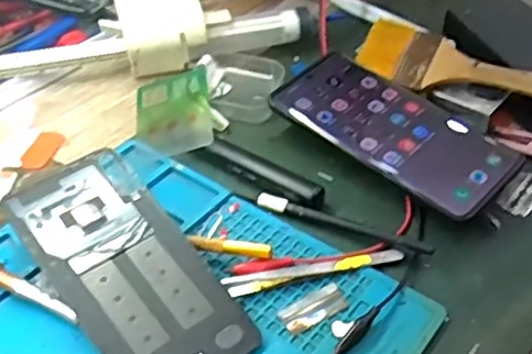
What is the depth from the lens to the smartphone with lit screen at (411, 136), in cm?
44.3
